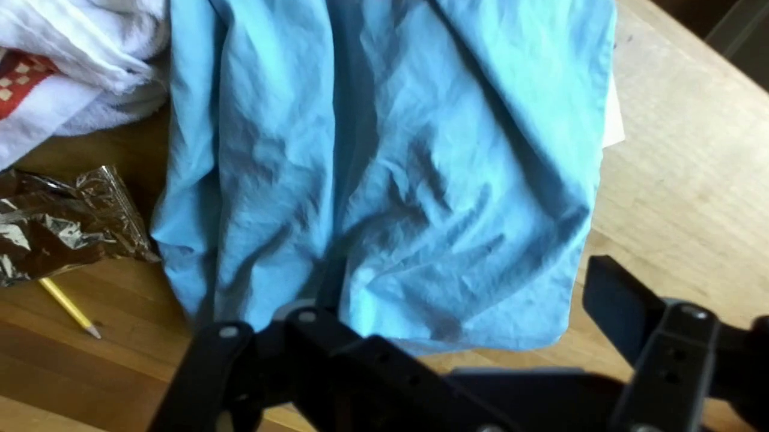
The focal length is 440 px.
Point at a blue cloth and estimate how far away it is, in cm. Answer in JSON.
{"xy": [388, 122], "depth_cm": 26.6}
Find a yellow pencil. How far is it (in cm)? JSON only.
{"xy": [46, 282], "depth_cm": 37.6}
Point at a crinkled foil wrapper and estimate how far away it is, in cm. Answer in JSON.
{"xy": [70, 222], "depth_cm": 34.3}
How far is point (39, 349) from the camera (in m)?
0.407
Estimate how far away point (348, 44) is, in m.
0.265
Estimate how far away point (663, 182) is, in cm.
34.8
